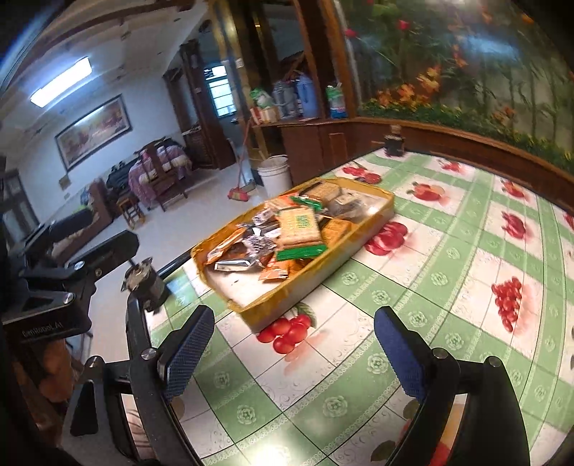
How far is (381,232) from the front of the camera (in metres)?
0.323

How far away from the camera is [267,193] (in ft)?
6.992

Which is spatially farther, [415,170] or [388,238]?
[415,170]

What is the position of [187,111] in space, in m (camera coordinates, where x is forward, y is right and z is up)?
(3.666, -2.260, 2.893)

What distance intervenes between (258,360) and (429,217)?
0.341 meters

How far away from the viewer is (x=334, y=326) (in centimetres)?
22.3

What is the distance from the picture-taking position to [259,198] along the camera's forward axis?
225.5cm

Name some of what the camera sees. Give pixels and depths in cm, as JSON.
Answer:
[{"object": "fruit-print tablecloth", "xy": [448, 280], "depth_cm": 22.6}]

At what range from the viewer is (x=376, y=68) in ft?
3.210

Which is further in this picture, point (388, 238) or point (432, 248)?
point (388, 238)

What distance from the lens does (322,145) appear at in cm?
145.2

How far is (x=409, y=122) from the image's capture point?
1.011 meters

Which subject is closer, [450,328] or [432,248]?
[450,328]

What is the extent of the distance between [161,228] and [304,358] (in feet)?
8.853

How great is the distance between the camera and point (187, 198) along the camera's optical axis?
2.869 meters

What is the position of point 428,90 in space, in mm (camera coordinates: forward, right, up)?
(820, 754, 867)

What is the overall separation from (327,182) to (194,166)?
443.1 centimetres

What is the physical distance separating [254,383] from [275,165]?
198.7 centimetres
